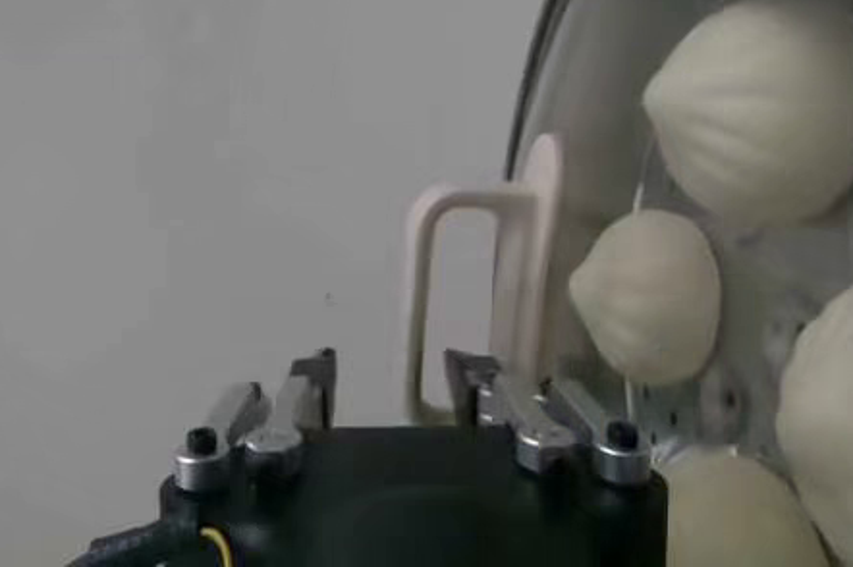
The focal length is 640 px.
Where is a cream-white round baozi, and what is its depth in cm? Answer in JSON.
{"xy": [643, 284], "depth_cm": 26.1}
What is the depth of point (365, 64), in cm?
52.5
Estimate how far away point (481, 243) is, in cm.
53.7
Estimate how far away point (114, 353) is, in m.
0.542
